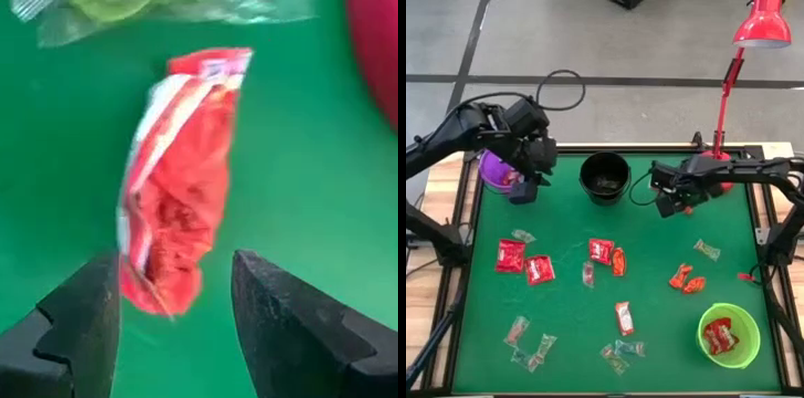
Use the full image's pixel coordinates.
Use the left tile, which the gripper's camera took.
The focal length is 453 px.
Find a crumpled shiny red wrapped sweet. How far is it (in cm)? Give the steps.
Location: (180, 195)
Edge pixels: (152, 314), (198, 51)
Size in the image = √((198 - 152)² + (314 - 51)²) = 267 px
True size ≈ 7.7 cm
Depth = focal length · true size / size in the image = 453 · 7.7 / 267 = 13.1 cm
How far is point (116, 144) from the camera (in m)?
0.14
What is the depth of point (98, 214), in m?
0.14
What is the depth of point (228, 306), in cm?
16.2
